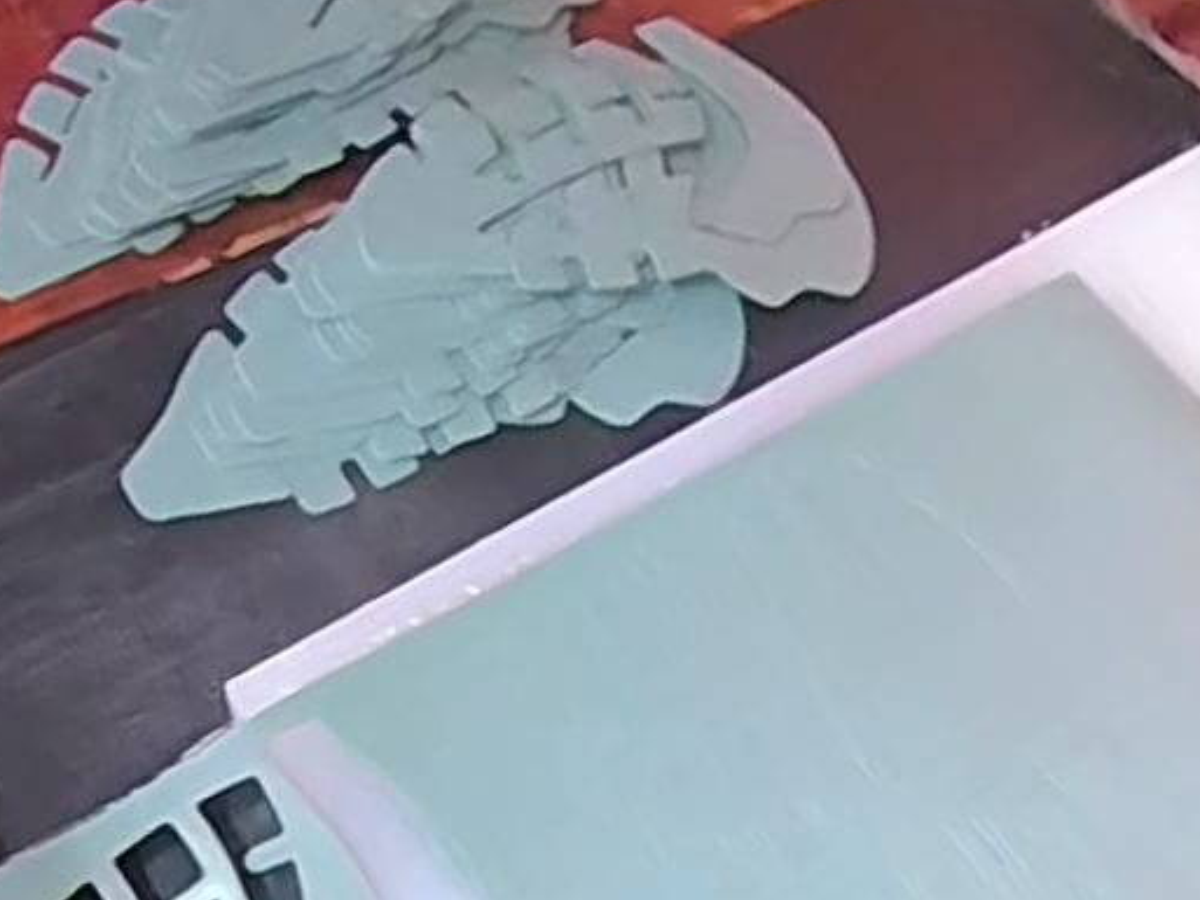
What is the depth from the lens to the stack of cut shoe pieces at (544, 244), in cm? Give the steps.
Edge pixels: (122, 471), (876, 262)
True span across the view ~ 29.1 cm
Apparent span = sqrt((876 - 122)**2 + (471 - 262)**2) = 782 px
Focal length ~ 1530 px
Distance = focal length * true span / apparent span = 1530 * 29.1 / 782 = 56.9 cm
